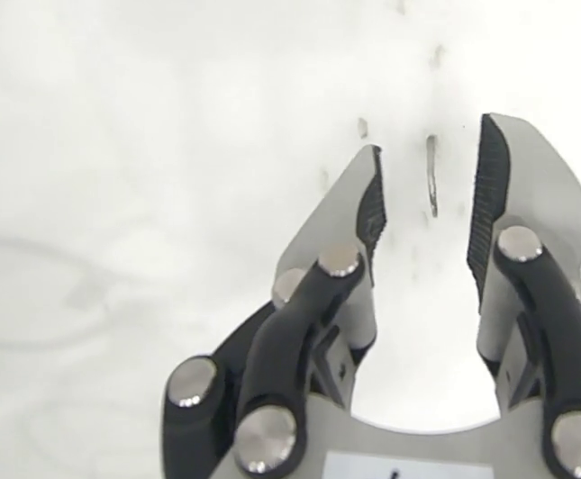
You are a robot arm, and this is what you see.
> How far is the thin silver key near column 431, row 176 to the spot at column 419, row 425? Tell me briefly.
Roughly 14.3 centimeters in a straight line.
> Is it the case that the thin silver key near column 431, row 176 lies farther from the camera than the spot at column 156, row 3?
Yes.
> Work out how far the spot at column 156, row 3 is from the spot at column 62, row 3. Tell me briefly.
It comes to 2.7 centimeters.
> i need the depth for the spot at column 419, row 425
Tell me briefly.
It's 23.0 centimeters away.
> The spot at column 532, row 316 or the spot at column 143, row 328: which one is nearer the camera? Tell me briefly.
The spot at column 532, row 316.
